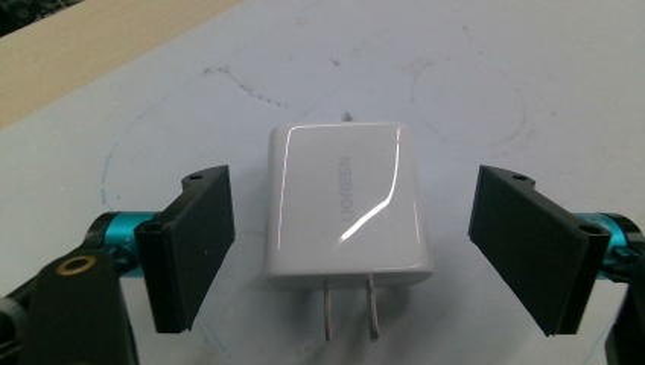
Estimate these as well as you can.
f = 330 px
From the camera, how far is the spot at (x=619, y=49)? 16.5 cm.
Please identify which of the spot at (x=603, y=241) and the spot at (x=76, y=43) is nearest the camera. The spot at (x=603, y=241).
For this image, determine the depth of the spot at (x=130, y=38). 16.4 cm.
I need to know: is the spot at (x=428, y=49) over 32 cm from the camera? (yes/no) No.
Tell me how far into the scene the spot at (x=508, y=105) sits, measured from the camera. 15.0 cm.
How far into the scene is the spot at (x=482, y=82), counting from the camera? 15.6 cm.
